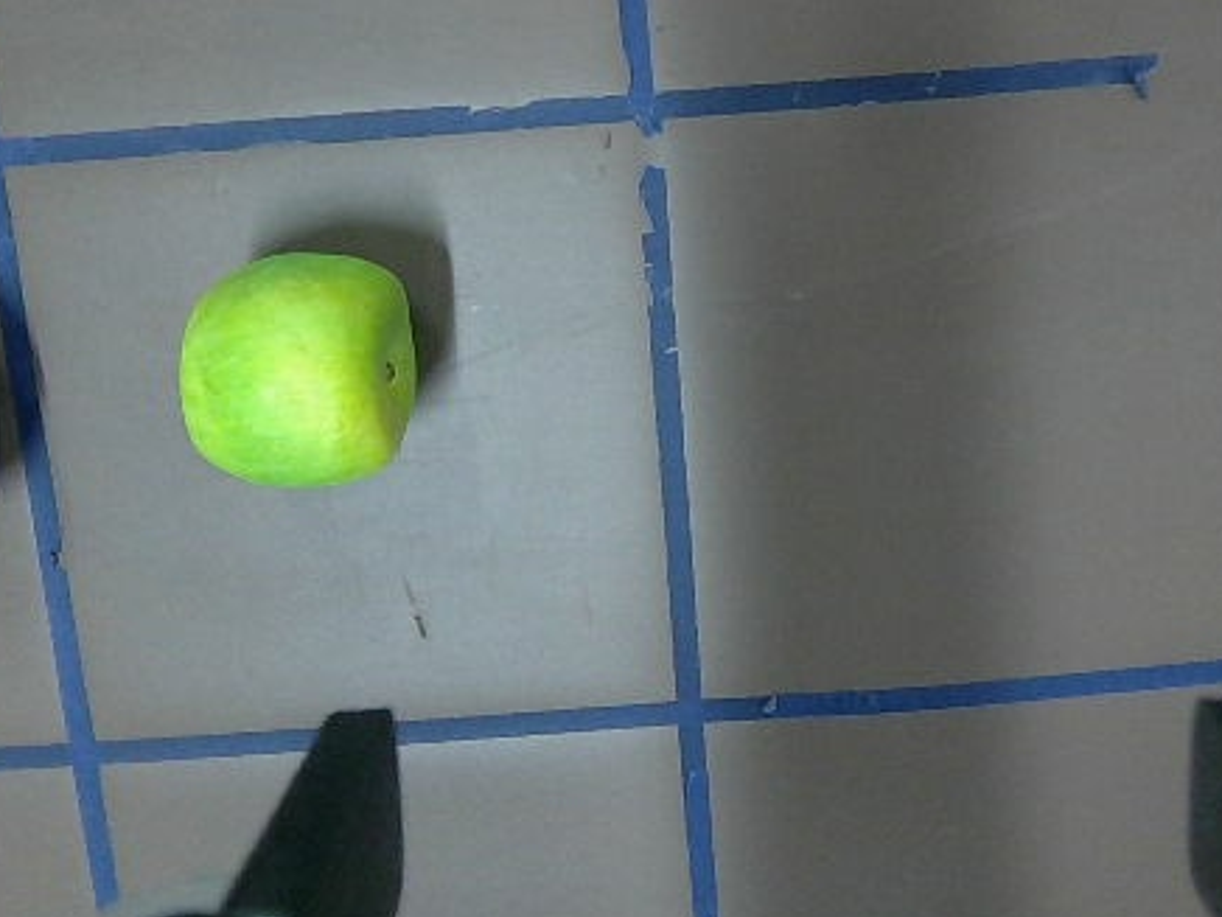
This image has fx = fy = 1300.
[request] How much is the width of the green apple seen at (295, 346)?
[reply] 7.6 cm
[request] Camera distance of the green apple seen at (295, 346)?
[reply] 41.3 cm
